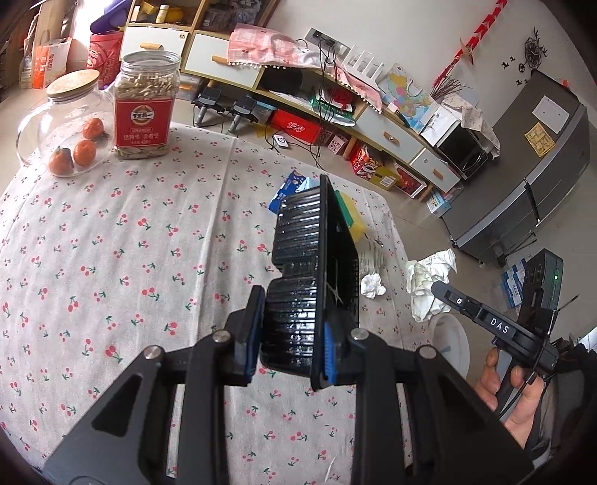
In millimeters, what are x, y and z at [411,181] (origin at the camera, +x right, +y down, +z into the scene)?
(851, -372, 1401)

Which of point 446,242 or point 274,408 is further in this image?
point 446,242

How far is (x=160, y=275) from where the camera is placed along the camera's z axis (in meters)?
0.21

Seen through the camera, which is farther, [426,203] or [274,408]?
[426,203]

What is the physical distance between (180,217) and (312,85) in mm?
1132

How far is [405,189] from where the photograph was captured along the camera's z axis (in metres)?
1.46

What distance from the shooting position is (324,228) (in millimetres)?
116

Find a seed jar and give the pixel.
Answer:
(144, 108)

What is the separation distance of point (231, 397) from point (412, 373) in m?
0.18

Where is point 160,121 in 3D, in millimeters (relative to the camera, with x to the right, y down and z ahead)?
(-172, -151, 245)

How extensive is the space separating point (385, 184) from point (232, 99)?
39.35 inches

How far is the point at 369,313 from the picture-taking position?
0.31 meters

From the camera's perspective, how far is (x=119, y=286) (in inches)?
7.03

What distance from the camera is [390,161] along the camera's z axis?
1.36 meters

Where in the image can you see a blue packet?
[291, 187]

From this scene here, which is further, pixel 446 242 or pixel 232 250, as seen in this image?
pixel 446 242

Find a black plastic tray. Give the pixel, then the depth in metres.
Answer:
[313,276], 0.105 metres

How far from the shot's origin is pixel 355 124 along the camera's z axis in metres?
1.07

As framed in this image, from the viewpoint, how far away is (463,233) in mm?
1370

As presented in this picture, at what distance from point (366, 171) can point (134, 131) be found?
121.4 centimetres
